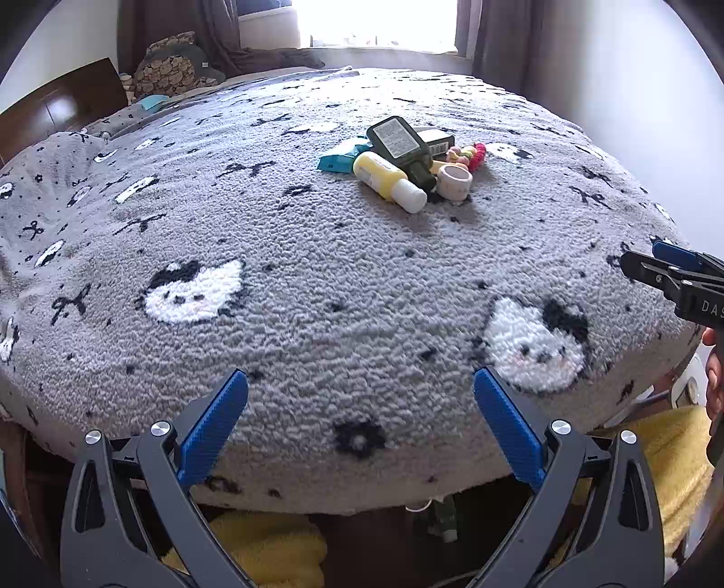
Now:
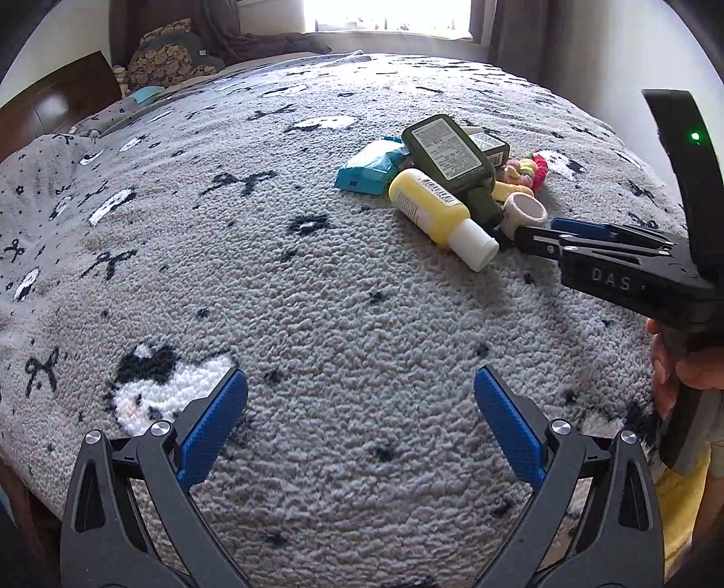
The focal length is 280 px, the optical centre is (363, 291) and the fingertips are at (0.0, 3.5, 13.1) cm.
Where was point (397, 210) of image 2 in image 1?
[360, 181]
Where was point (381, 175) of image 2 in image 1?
[350, 159]
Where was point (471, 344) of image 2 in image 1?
[401, 249]
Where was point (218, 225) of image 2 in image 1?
[233, 194]
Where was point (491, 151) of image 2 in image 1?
[436, 141]
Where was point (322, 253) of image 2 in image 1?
[306, 204]
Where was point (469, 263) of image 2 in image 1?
[405, 207]
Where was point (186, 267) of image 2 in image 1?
[209, 217]
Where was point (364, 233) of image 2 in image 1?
[334, 193]
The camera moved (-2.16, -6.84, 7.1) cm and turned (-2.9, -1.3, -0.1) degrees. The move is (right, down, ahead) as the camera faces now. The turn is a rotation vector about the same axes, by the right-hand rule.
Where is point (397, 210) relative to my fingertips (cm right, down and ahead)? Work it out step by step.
In image 1: (360, 181)
Lens distortion: too large to triangulate
Depth by eye ≈ 19.6 cm
Right of the camera ≈ 2.5 cm
Down from the camera ≈ -5.9 cm
Offset = (right, down, depth) - fingertips = (2.5, -5.9, 19.6) - (0.0, 3.5, 13.1) = (2.5, -9.4, 6.5) cm
Is that point where the fingertips would close? no
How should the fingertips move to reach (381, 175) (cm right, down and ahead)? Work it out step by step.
In image 1: (350, 159)
Lens distortion: too large to triangulate
Depth by eye ≈ 20.1 cm
Right of the camera ≈ 1.4 cm
Down from the camera ≈ -8.8 cm
Offset = (right, down, depth) - fingertips = (1.4, -8.8, 20.1) - (0.0, 3.5, 13.1) = (1.4, -12.3, 7.0) cm
Is that point where the fingertips would close? no
